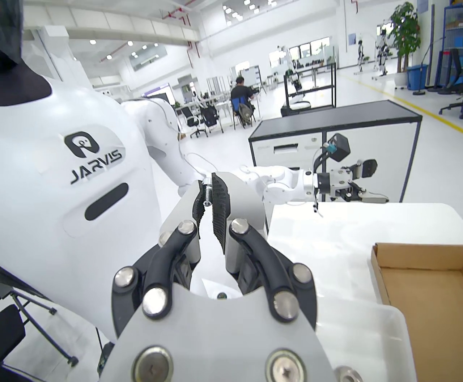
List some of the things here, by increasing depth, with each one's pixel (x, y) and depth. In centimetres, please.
humanoid robot: [103, 208]; 22.5 cm
translucent plastic bin: [372, 339]; 31.2 cm
blue chair: [236, 102]; 429.7 cm
backpack: [245, 112]; 435.4 cm
black office chair: [192, 121]; 495.9 cm

